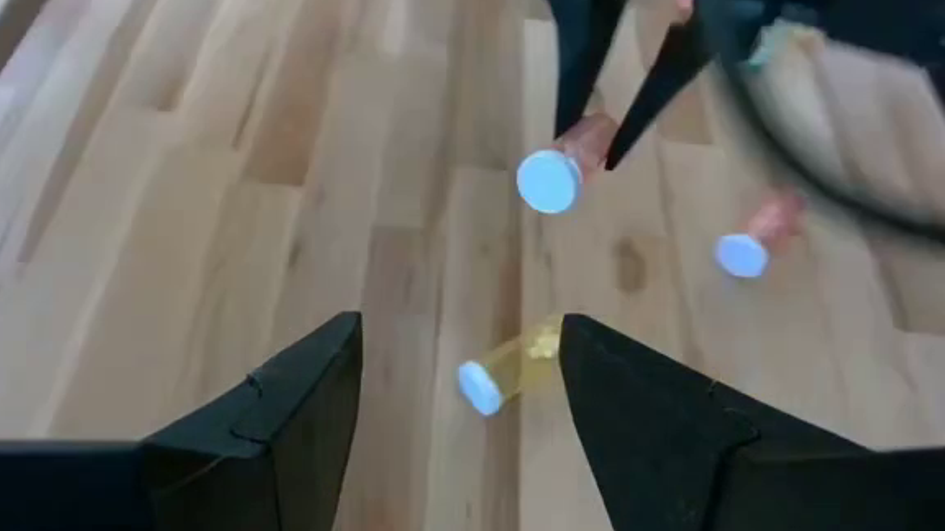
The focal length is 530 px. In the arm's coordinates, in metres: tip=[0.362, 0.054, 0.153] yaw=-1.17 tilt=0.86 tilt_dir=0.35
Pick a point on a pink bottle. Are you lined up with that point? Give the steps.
Pink bottle: pixel (745, 248)
Spot straight below the gripper: (423, 456)
Offset right in the image ≈ 0.180 m
Offset up in the image ≈ 0.109 m
Image right, in the arm's axes = (cos(yaw), sin(yaw)) = (cos(-1.17), sin(-1.17)) = (0.390, -0.921)
Image up, in the arm's axes = (-sin(yaw), cos(yaw)) = (0.921, 0.390)
Move = offset right × image right + offset up × image up = 0.180 × (0.390, -0.921) + 0.109 × (0.921, 0.390) = (0.171, -0.123) m
New position = tip + move = (0.362, 0.054) + (0.171, -0.123) = (0.533, -0.069) m
Length of the move = √(0.171² + (-0.123)²) = 0.211 m
Lined up (within 0.02 m)? 0.211 ≥ 0.02, so no
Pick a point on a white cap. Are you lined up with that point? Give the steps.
White cap: pixel (548, 171)
Spot straight below the gripper: (423, 456)
Offset right in the image ≈ 0.049 m
Offset up in the image ≈ 0.106 m
Image right, in the arm's axes = (cos(yaw), sin(yaw)) = (cos(-1.17), sin(-1.17)) = (0.390, -0.921)
Image up, in the arm's axes = (-sin(yaw), cos(yaw)) = (0.921, 0.390)
Move = offset right × image right + offset up × image up = 0.049 × (0.390, -0.921) + 0.106 × (0.921, 0.390) = (0.117, -0.004) m
New position = tip + move = (0.362, 0.054) + (0.117, -0.004) = (0.479, 0.050) m
Length of the move = √(0.117² + (-0.004)²) = 0.117 m
Lined up (within 0.02 m)? 0.117 ≥ 0.02, so no
